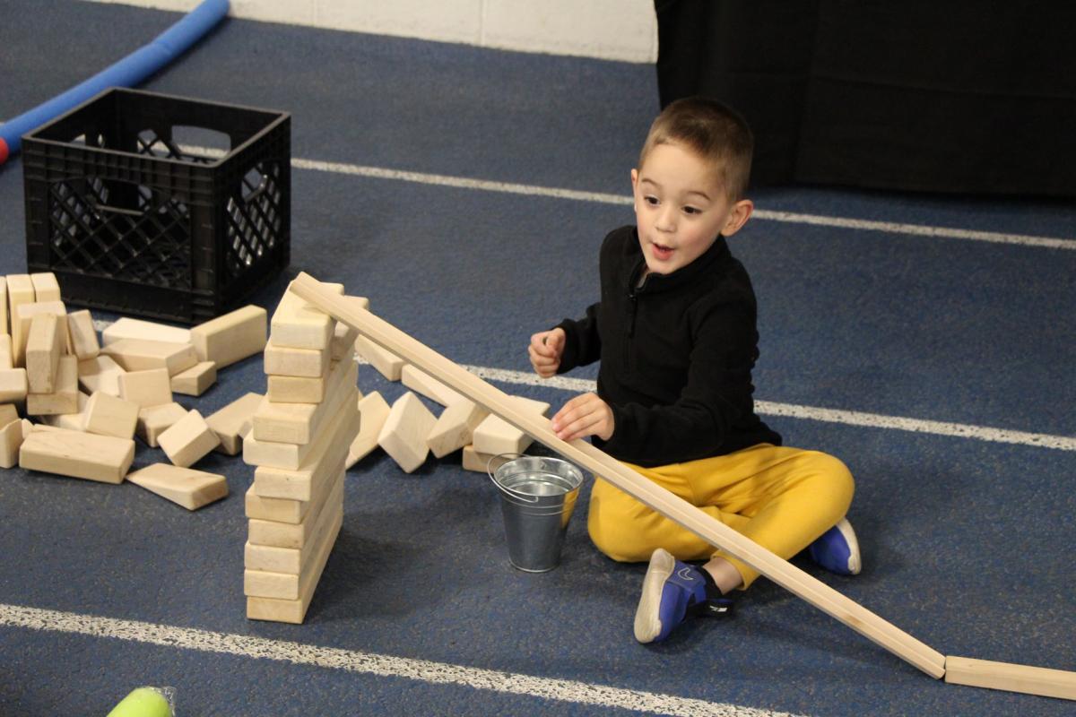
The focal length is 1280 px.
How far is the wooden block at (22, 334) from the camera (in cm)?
325.2
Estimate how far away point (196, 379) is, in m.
3.43
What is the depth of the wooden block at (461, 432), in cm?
319.1
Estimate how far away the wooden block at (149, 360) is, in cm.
345.3
